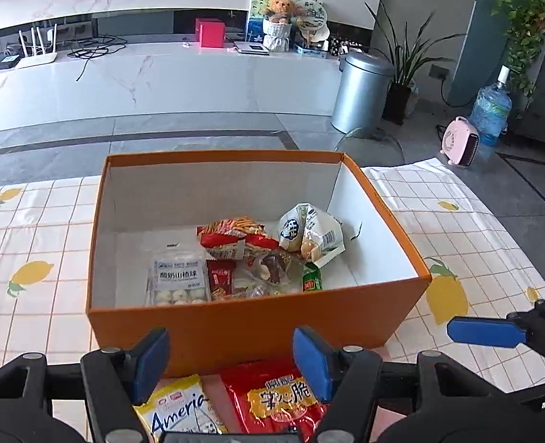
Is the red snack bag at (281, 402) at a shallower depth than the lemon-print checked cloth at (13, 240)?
yes
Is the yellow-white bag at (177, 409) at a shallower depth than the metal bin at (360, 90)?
yes
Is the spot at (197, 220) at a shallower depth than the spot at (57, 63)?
yes
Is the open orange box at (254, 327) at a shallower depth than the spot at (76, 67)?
yes
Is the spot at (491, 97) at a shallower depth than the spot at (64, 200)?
no
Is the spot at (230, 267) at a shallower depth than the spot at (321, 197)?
yes
